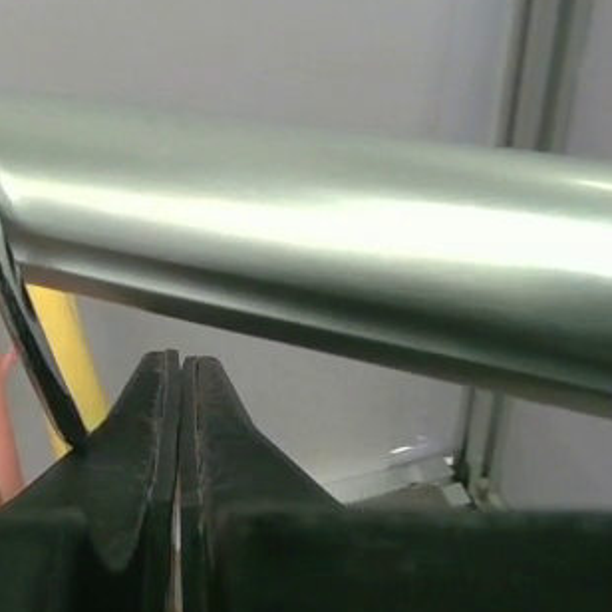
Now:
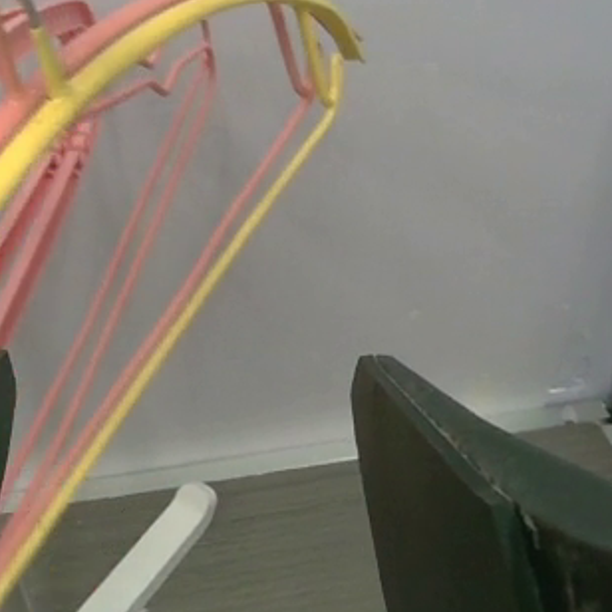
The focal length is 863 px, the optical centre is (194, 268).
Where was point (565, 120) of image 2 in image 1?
hidden
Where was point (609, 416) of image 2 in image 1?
[453, 473]
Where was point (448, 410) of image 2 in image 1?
on the gripper
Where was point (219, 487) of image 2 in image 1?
hidden
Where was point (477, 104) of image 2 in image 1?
hidden
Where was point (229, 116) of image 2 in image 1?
out of view
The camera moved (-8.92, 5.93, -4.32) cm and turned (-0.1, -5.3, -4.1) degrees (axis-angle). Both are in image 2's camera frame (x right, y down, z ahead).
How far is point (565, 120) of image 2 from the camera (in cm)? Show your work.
Match in image 1: hidden, so can't triangulate
Depth by eye ~ 57.9 cm
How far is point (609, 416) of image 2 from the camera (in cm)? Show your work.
Match in image 1: (453, 473)
Lens distortion: small
Corrected for the turn = (453, 473) rotated by (0.1, 5.3, 4.1) degrees = (527, 499)
Disparity in y = 499 - 416 = 83 px
Pixels from centre = 499 - 268 = 231 px
Depth = (focal length * move down - pixels from centre * move ahead) / disparity = (863 * 5.93 - 231 * (-4.32)) / 83 = (5117.59 - (-997.92)) / 83 = 6115.51 / 83 = 73.7 cm
